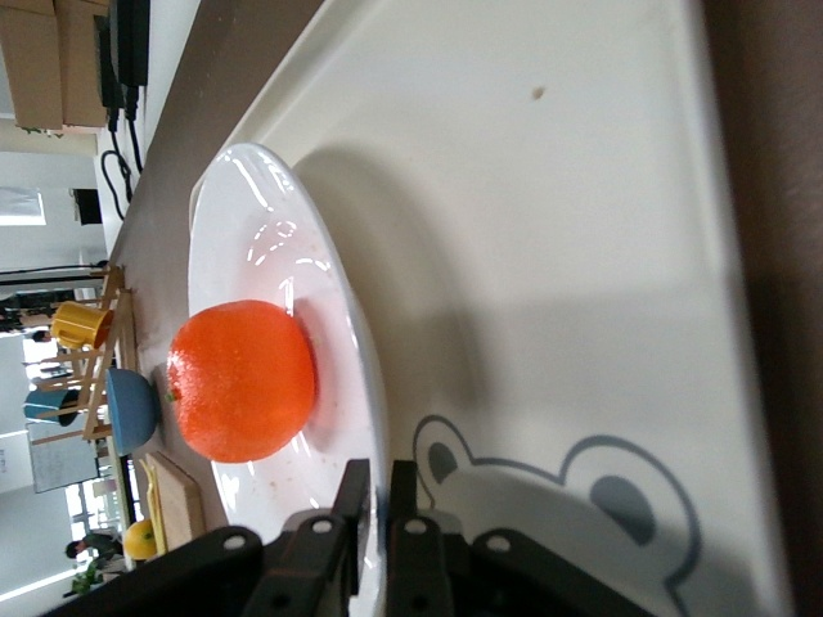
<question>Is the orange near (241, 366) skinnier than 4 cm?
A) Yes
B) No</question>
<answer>B)</answer>
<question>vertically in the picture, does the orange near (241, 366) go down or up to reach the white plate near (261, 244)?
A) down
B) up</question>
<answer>B)</answer>
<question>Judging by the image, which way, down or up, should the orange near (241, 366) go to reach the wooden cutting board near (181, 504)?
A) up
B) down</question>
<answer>B)</answer>
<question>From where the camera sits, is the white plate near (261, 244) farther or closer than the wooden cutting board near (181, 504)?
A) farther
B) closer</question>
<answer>B)</answer>
